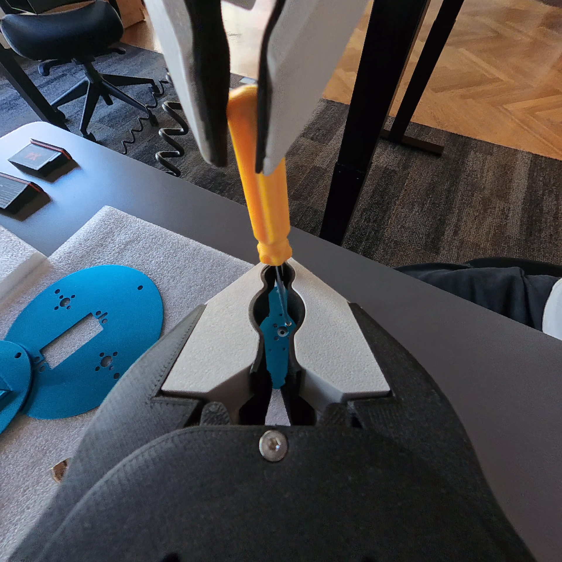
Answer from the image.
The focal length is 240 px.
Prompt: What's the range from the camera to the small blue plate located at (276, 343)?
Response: about 17.7 cm

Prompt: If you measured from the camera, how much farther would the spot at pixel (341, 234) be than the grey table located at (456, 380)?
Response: about 60.2 cm

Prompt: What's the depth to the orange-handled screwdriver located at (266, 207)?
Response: about 8.7 cm

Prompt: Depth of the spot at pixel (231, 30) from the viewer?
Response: about 227.7 cm

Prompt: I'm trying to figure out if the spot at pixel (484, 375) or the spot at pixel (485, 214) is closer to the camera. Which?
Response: the spot at pixel (484, 375)

